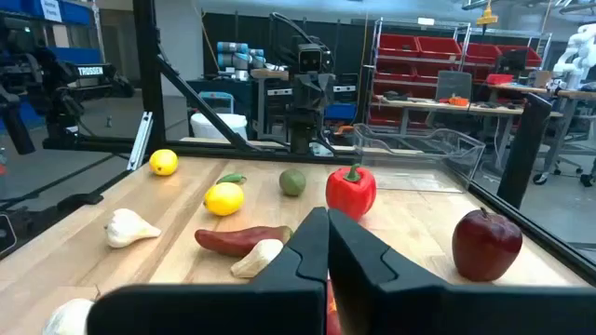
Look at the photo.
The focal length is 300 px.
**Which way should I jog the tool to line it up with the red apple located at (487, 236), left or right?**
right

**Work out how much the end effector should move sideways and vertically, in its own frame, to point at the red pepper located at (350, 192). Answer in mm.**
65 millimeters right; 142 millimeters down

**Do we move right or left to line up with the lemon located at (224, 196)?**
left

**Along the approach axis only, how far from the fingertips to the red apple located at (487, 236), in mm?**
199 millimeters

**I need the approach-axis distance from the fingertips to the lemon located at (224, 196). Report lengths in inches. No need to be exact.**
13 inches

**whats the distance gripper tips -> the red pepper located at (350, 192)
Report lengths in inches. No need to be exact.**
14 inches

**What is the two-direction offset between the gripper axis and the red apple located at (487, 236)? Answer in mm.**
202 millimeters right; 138 millimeters down

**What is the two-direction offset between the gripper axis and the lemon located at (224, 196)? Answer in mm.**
129 millimeters left; 149 millimeters down

